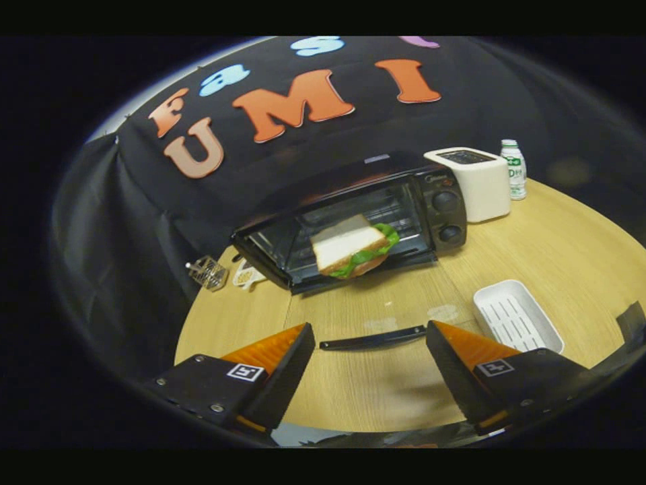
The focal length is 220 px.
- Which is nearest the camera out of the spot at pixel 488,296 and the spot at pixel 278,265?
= spot at pixel 488,296
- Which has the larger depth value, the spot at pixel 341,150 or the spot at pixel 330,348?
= spot at pixel 341,150
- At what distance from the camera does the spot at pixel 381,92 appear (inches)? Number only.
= 20.6
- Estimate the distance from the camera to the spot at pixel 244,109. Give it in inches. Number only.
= 24.2
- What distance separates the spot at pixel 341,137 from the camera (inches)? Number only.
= 26.0
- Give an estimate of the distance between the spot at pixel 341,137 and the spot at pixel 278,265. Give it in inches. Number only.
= 20.8
